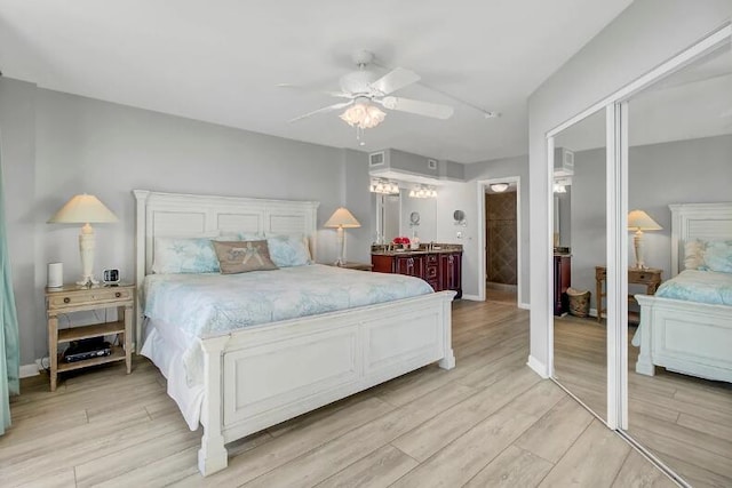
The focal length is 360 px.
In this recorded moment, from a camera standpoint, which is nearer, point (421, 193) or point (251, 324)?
point (251, 324)

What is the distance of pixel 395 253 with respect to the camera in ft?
19.1

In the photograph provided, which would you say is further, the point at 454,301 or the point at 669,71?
the point at 454,301

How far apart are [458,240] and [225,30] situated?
17.7ft

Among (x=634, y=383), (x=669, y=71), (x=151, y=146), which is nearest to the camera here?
(x=669, y=71)

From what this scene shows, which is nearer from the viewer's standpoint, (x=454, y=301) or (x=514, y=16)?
(x=514, y=16)

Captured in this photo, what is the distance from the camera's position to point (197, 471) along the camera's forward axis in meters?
1.89

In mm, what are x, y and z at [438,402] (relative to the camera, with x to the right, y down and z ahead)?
(529, 1157, 2645)

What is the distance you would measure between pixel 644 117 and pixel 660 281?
37.7 inches

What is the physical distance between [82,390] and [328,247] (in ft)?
10.3

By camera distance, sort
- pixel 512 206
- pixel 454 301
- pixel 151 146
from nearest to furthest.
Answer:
pixel 151 146 → pixel 454 301 → pixel 512 206

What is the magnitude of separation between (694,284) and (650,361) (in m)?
0.57

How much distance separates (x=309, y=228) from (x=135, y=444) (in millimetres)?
3217

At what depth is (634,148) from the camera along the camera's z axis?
215cm

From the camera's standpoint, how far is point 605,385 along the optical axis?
2.36m

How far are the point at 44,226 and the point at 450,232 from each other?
5839mm

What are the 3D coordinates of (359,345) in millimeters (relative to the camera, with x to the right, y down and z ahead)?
(-46, 738, 2635)

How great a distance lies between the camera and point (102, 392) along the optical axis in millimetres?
2809

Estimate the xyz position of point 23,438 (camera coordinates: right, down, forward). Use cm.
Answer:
(-206, 117, 218)

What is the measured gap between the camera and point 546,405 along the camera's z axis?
261 cm

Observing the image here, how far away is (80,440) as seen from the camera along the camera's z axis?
217cm

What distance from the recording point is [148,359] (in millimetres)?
3545

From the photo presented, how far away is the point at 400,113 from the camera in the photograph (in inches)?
155
